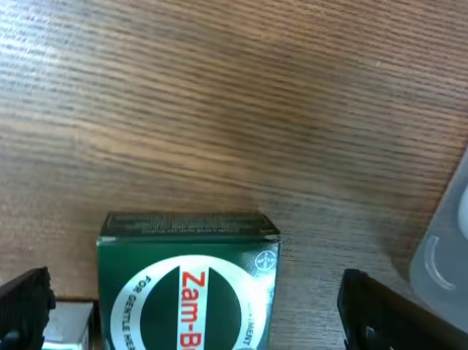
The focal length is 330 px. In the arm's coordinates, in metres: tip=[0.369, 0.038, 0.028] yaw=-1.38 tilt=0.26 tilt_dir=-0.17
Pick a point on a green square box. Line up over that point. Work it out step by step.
Green square box: pixel (188, 263)
Going straight down, the gripper lands at: (190, 260)
Error right in the picture ≈ 0.000 m
Error up in the picture ≈ -0.002 m
Picture right, in the arm's axes = (cos(yaw), sin(yaw)) = (cos(-1.38), sin(-1.38)) = (0.190, -0.982)
Picture up, in the arm's axes = (-sin(yaw), cos(yaw)) = (0.982, 0.190)
Move = error right × picture right + error up × picture up = 0.000 × (0.190, -0.982) + (-0.002) × (0.982, 0.190) = (-0.002, 0.000) m
Goal = tip + move = (0.369, 0.038) + (-0.002, 0.000) = (0.367, 0.038) m
Length of the move = √((-0.002)² + 0.000²) = 0.002 m
Lined up before moving (within 0.02 m)? 0.002 < 0.02, so yes
